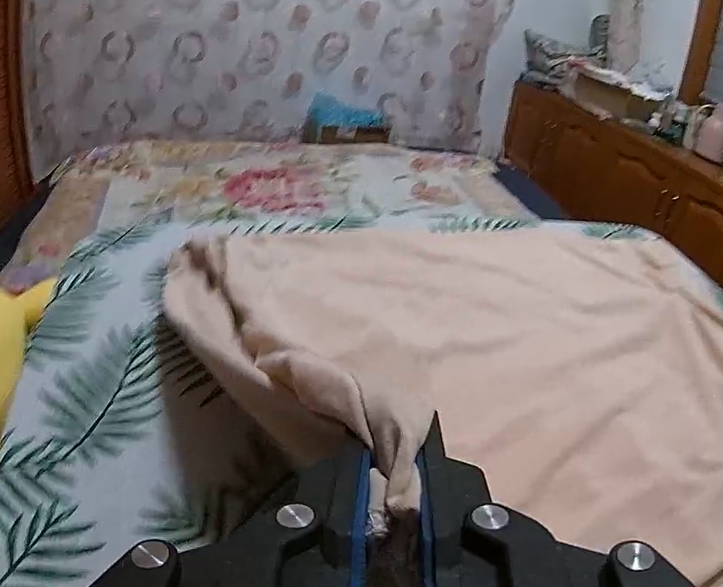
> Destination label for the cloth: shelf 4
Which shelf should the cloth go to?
The cloth should go to shelf 4.
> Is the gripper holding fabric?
Yes, it is.
> Can you tell how far the leaf-print bedspread at (100, 408) is from the camera, in inches?
9
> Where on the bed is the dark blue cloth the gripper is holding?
The held cloth is beige, not dark blue.
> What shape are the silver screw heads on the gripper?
Round
